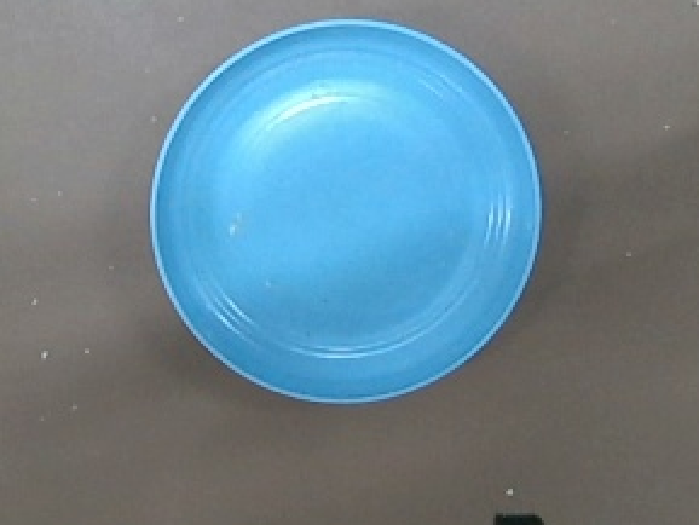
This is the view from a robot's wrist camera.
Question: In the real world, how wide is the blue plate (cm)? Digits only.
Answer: 19.8

